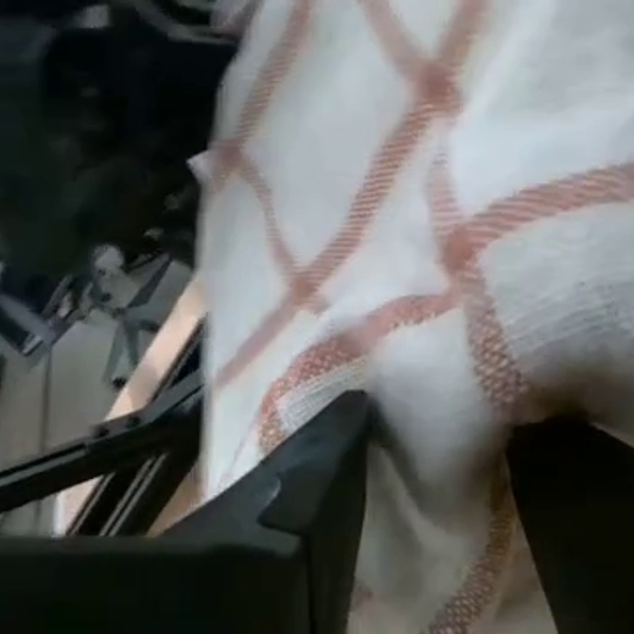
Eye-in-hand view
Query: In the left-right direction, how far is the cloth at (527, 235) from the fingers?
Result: right by 10 millimetres
